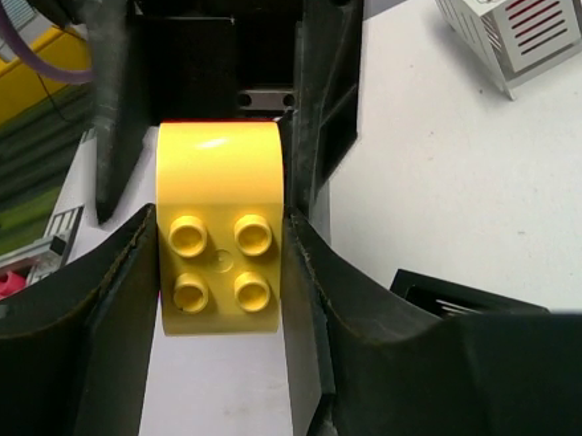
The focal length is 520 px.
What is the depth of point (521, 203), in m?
0.510
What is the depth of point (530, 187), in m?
0.515
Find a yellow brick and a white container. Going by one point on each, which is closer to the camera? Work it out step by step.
Yellow brick: pixel (220, 170), depth ≈ 12.9 cm
White container: pixel (517, 23), depth ≈ 53.3 cm
Compare the depths: 12.9 < 53.3
Closer: yellow brick
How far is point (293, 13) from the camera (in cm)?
20.9
